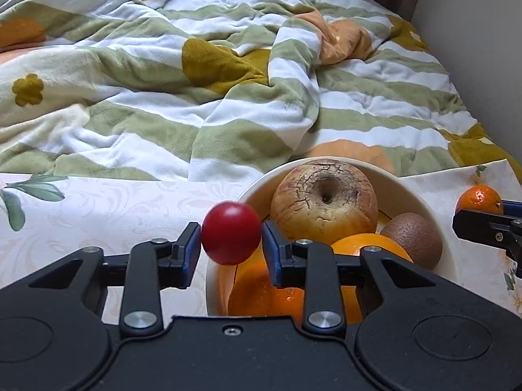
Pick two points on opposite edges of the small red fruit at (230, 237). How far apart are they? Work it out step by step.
Actual span: about 3.1 cm
Edge pixels: (227, 265), (234, 201)
Span in pixels = sqrt((234 - 227)^2 + (265 - 201)^2) = 64 px
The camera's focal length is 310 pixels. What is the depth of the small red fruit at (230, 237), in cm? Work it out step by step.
Distance from the camera = focal length * actual span / span in pixels = 310 * 3.1 / 64 = 15.0 cm
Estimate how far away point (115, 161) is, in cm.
43.7
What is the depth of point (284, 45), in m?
0.606
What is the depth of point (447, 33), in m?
0.881
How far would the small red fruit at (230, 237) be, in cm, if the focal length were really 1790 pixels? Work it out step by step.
Distance from the camera = focal length * actual span / span in pixels = 1790 * 3.1 / 64 = 86.7 cm
